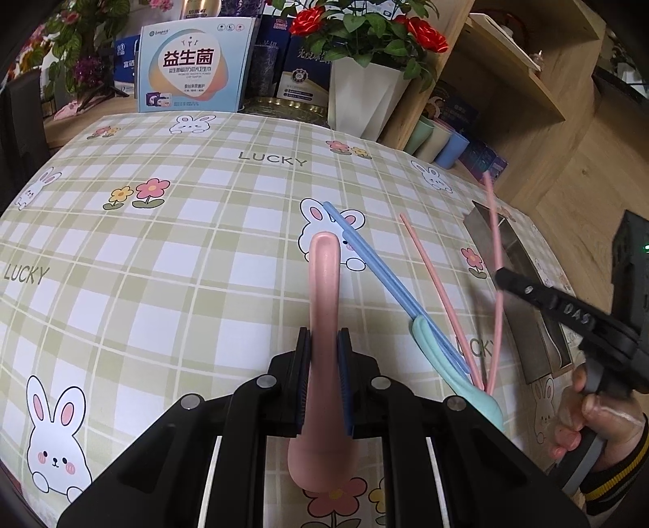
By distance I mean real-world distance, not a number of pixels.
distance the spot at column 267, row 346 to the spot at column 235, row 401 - 3.8 in
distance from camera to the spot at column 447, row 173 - 19.6 in
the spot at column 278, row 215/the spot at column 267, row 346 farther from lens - the spot at column 278, row 215
